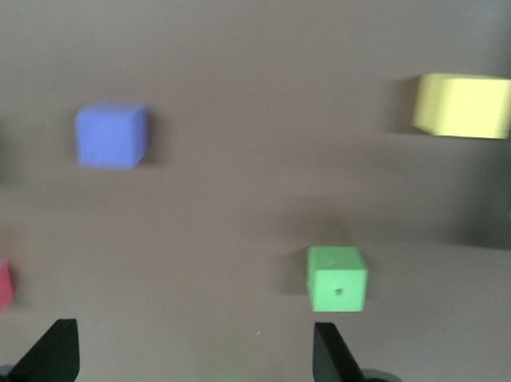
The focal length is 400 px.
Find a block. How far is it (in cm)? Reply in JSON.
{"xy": [456, 105], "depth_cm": 40.2}
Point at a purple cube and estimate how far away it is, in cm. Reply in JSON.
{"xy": [112, 129], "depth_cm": 43.5}
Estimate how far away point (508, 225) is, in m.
0.51
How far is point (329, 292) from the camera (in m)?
0.49
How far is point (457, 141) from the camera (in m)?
0.48
